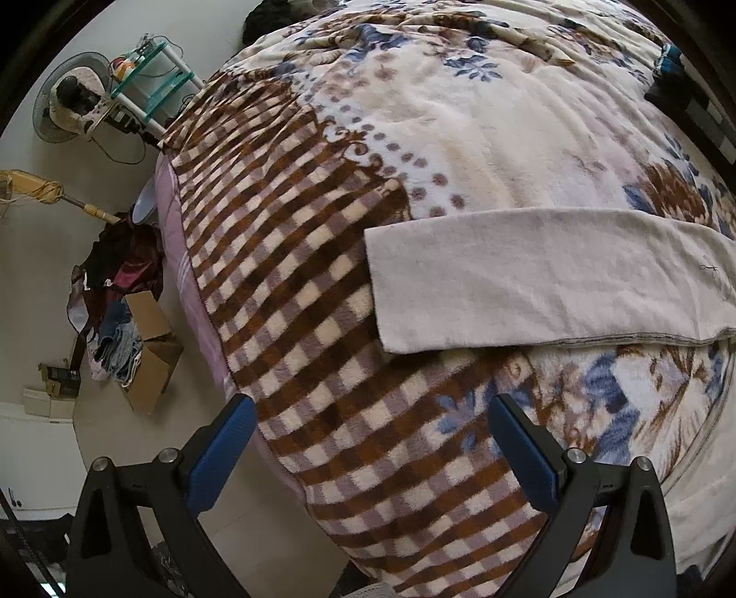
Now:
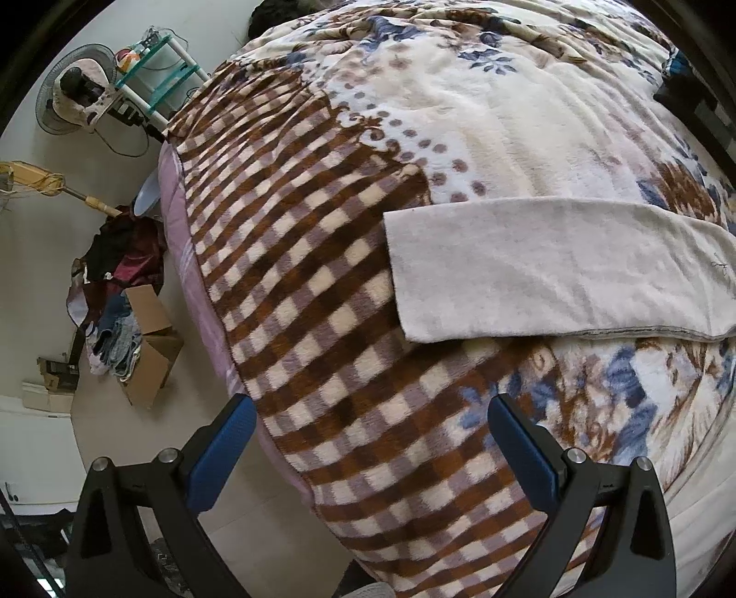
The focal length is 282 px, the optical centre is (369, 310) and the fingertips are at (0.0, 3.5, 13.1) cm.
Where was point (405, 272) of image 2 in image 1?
[384, 287]
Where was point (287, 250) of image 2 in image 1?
[276, 265]
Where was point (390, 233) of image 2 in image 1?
[370, 250]
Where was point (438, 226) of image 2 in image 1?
[416, 242]
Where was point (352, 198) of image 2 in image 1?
[335, 215]
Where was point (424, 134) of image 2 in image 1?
[406, 147]
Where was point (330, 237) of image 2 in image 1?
[315, 253]
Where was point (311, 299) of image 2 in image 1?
[299, 312]
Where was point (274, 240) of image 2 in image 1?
[264, 256]
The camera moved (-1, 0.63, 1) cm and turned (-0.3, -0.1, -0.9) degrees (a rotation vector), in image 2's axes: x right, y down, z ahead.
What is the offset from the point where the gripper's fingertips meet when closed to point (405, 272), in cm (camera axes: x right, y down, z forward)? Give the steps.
Same point in image 1: (384, 287)
Lens distortion: small
Corrected for the turn = (384, 287) rotated by (0.3, 0.1, 0.9) degrees = (385, 286)
Shift in x = 385 − 405 = -20 px
Pixels from centre = 385 − 369 = 16 px
Depth = (focal length × move right − pixels from centre × move ahead) ÷ shift = (282 × (-1) − 16 × 1) ÷ (-20) = (-282 − 16) ÷ (-20) = -298 ÷ (-20) = 14.9 cm
Right of the camera = (x − centre x) × depth ÷ focal length = (405 − 369) × 14.9 ÷ 282 = 1.9 cm
Down from the camera = (y − centre y) × depth ÷ focal length = (272 − 310) × 14.9 ÷ 282 = -2.0 cm
Offset = (right, down, depth) − fingertips = (1.9, -2.0, 14.9) − (0.0, 3.5, 13.1) = (1.9, -5.5, 1.8) cm
Between the fingers? no
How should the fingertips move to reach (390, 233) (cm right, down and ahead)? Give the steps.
Same point in image 1: (370, 250)
Lens distortion: small
Corrected for the turn = (370, 250) rotated by (0.3, 0.1, 0.9) degrees = (371, 248)
Shift in x = 371 − 390 = -19 px
Pixels from centre = 371 − 369 = 2 px
Depth = (focal length × move right − pixels from centre × move ahead) ÷ shift = (282 × (-1) − 2 × 1) ÷ (-19) = (-282 − 2) ÷ (-19) = -284 ÷ (-19) = 14.9 cm
Right of the camera = (x − centre x) × depth ÷ focal length = (390 − 369) × 14.9 ÷ 282 = 1.1 cm
Down from the camera = (y − centre y) × depth ÷ focal length = (233 − 310) × 14.9 ÷ 282 = -4.1 cm
Offset = (right, down, depth) − fingertips = (1.1, -4.1, 14.9) − (0.0, 3.5, 13.1) = (1.1, -7.6, 1.8) cm
Between the fingers? no
